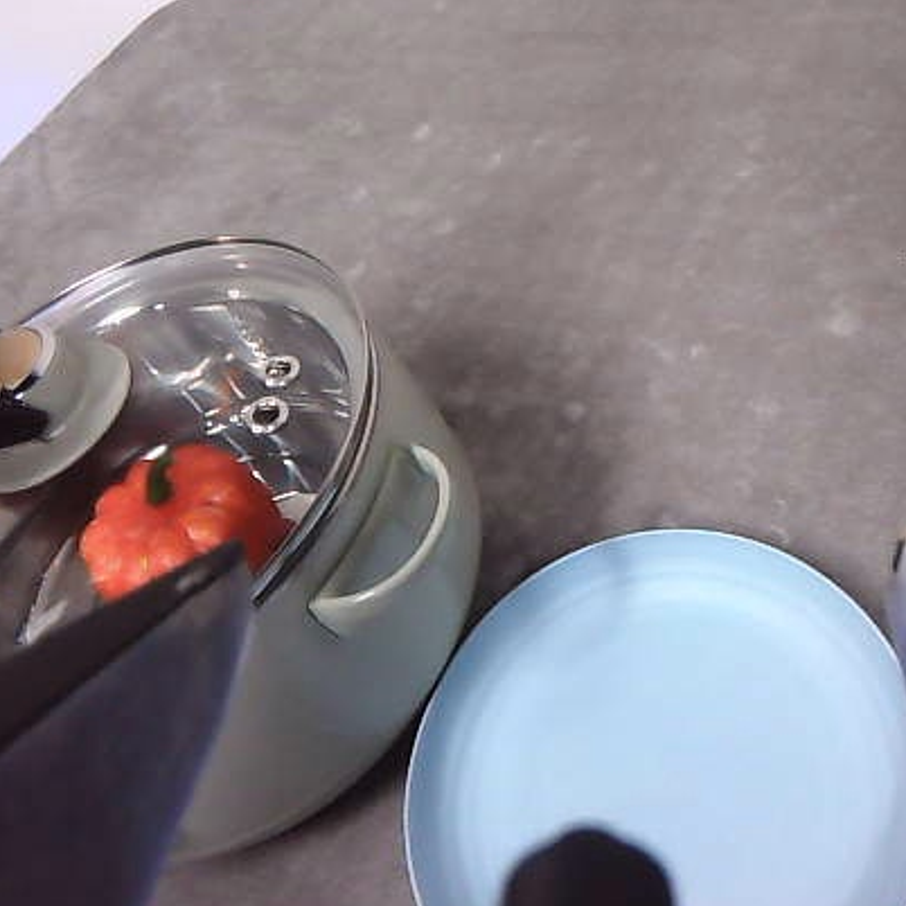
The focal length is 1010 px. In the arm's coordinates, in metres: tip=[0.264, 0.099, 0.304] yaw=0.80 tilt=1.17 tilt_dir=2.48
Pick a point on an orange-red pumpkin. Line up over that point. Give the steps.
Orange-red pumpkin: at (174, 517)
Going straight down, the gripper lands: below the image
Error right in the image ≈ -0.212 m
Error up in the image ≈ 0.176 m
Image right, in the arm's axes = (cos(yaw), sin(yaw)) = (cos(0.80), sin(0.80)) = (0.697, 0.717)
Image up, in the arm's axes = (-sin(yaw), cos(yaw)) = (-0.717, 0.697)
Move = error right × image right + error up × image up = -0.212 × (0.697, 0.717) + 0.176 × (-0.717, 0.697) = (-0.274, -0.029) m
Target = tip + move = (0.264, 0.099) + (-0.274, -0.029) = (-0.010, 0.070) m
Distance to move = √((-0.274)² + (-0.029)²) = 0.276 m
Lined up before the move (within 0.02 m)? 0.276 ≥ 0.02, so no
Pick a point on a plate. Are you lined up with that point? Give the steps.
Plate: at (668, 738)
Going straight down, the gripper lands: below the image
Error right in the image ≈ -0.027 m
Error up in the image ≈ 0.107 m
Image right, in the arm's axes = (cos(yaw), sin(yaw)) = (cos(0.80), sin(0.80)) = (0.697, 0.717)
Image up, in the arm's axes = (-sin(yaw), cos(yaw)) = (-0.717, 0.697)
Move = error right × image right + error up × image up = -0.027 × (0.697, 0.717) + 0.107 × (-0.717, 0.697) = (-0.096, 0.055) m
Target = tip + move = (0.264, 0.099) + (-0.096, 0.055) = (0.168, 0.154) m
Distance to move = √((-0.096)² + 0.055²) = 0.111 m
Lined up (within 0.02 m)? 0.111 ≥ 0.02, so no
